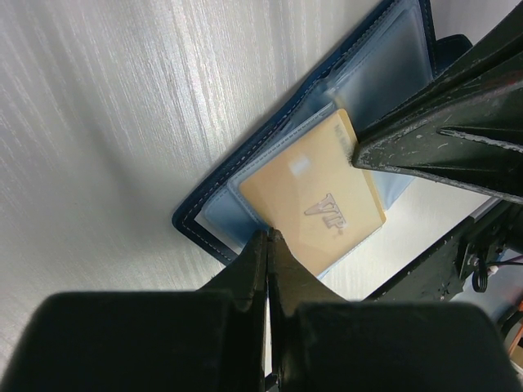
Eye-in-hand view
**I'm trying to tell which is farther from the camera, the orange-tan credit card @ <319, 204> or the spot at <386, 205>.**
spot at <386, 205>

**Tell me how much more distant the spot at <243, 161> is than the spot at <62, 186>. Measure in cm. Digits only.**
3.2

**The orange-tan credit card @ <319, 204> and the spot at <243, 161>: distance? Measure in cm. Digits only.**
4.6

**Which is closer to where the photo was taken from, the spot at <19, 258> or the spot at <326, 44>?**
spot at <19, 258>

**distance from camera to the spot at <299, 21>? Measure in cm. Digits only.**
12.1

